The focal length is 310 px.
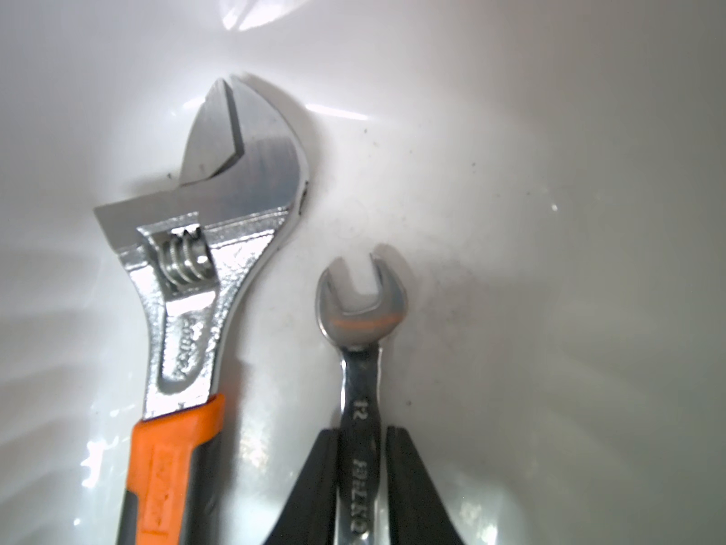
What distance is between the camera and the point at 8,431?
0.086 metres

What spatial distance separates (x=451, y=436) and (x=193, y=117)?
110mm

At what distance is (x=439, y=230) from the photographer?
0.278 feet

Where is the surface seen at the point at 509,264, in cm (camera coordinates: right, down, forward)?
(4.1, -0.2, 8.6)

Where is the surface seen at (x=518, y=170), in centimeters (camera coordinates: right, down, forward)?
(4.2, -2.6, 8.4)

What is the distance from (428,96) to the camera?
0.268ft

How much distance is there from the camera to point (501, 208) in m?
0.084

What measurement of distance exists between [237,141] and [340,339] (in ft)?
0.183

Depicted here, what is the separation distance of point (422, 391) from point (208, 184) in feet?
0.257

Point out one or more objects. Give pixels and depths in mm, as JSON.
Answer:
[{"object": "small wrench", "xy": [362, 329], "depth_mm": 81}, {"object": "adjustable wrench", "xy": [205, 236], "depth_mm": 79}, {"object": "storage box", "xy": [583, 236], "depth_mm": 85}]

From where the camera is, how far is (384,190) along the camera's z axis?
0.274 ft

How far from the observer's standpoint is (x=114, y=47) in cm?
8.0

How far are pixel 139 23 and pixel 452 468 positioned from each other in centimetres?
14.3

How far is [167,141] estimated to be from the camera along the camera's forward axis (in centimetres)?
8.3

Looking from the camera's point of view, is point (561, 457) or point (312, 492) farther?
point (561, 457)

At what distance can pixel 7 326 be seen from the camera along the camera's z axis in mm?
84
